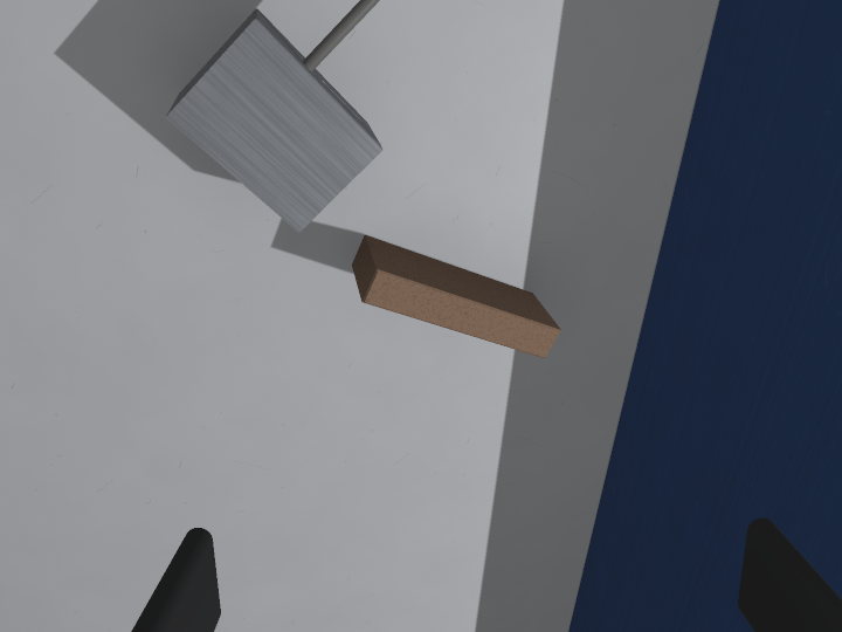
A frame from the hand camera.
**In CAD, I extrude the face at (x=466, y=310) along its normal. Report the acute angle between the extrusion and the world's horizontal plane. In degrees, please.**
90°

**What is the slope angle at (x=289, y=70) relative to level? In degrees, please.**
0°

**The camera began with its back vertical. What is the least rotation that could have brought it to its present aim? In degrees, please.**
59°

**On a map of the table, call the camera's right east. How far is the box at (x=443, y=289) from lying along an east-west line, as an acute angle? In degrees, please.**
25°

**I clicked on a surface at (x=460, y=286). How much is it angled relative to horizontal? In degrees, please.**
90°

